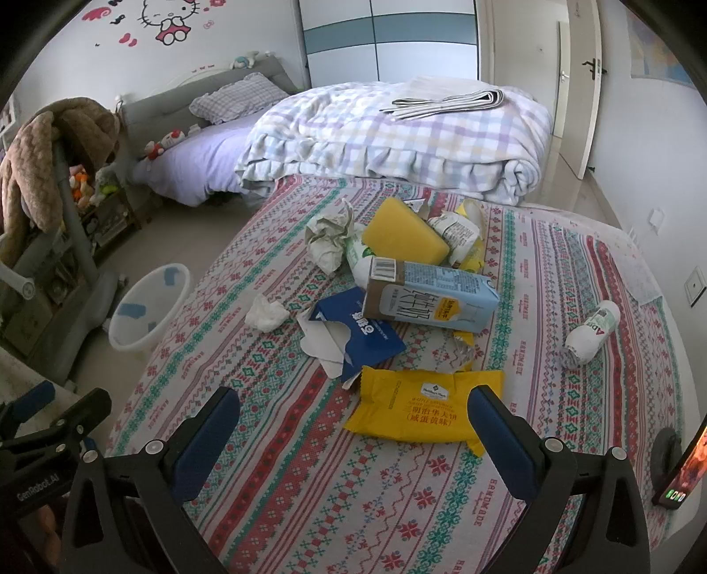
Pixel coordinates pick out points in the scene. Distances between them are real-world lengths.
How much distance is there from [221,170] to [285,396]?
0.834 meters

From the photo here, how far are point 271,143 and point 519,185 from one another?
0.493m

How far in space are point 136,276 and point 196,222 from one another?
0.408m

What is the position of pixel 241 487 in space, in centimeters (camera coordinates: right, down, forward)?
(-9.4, 14.5, 17.5)

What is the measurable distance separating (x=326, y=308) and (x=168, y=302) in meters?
0.380

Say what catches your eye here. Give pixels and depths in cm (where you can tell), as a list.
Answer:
- folded checked quilt (398, 141): 38.7 cm
- white tissue (265, 313): 27.3 cm
- yellow snack packet (424, 410): 19.5 cm
- yellow sponge (401, 234): 26.1 cm
- milk carton (433, 300): 22.6 cm
- small white bottle (592, 330)

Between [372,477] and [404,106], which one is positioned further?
[404,106]

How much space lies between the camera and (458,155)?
35.1 cm

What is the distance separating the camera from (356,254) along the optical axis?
0.296 metres

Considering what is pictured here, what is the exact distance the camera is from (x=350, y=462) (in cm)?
18.8

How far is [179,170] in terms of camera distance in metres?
0.880

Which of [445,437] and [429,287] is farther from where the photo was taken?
[429,287]

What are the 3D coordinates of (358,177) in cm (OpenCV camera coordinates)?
(0.4, -24.2, 45.5)

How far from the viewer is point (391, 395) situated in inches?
8.16

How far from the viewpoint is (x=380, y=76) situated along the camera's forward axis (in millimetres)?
1734

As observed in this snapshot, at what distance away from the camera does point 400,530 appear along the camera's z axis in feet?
0.489

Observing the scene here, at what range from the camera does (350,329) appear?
0.245 m

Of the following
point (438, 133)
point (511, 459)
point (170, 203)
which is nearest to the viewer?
point (511, 459)
